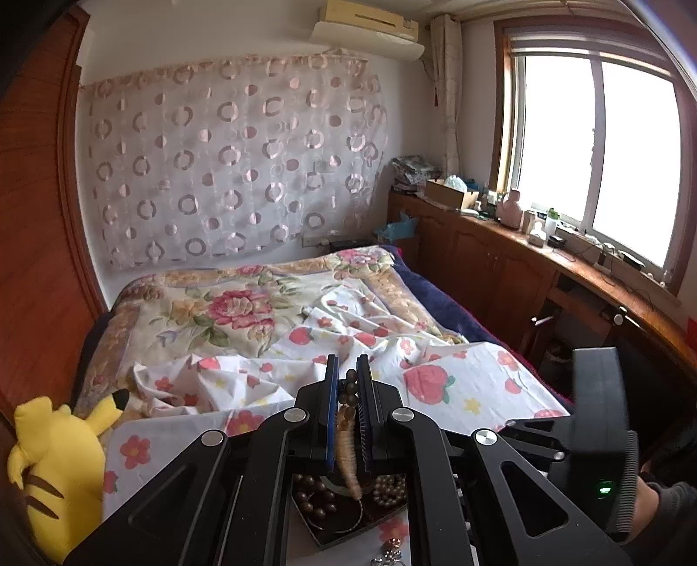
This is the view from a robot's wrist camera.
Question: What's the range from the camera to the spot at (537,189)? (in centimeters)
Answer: 141.4 cm.

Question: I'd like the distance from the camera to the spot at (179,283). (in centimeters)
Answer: 103.2 cm.

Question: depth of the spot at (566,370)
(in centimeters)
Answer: 103.8 cm.

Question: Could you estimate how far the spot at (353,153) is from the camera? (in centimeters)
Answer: 181.4 cm.

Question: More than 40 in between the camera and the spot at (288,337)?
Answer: Nope.

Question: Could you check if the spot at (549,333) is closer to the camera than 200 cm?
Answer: Yep.

